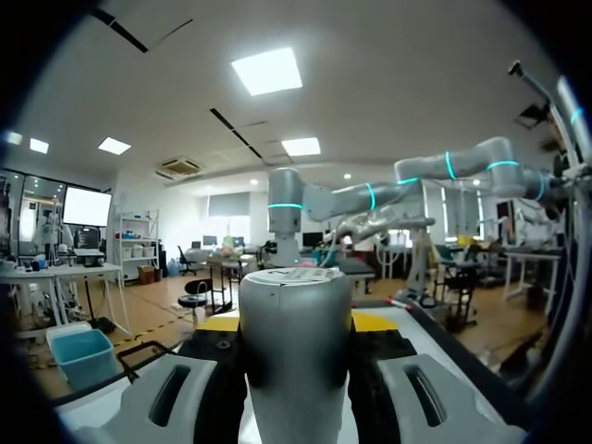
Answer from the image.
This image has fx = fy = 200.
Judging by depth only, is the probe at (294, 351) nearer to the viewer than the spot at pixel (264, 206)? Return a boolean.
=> true
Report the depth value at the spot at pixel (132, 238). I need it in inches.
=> It's roughly 120.7 in from the lens.
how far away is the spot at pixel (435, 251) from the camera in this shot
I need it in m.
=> About 1.999 m from the camera.
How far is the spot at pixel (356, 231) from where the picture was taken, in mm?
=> Maybe 1636 mm.
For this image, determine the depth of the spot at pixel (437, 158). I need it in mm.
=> The camera is 541 mm from the spot at pixel (437, 158).
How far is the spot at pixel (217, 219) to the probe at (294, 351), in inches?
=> That's roughly 220.6 in.
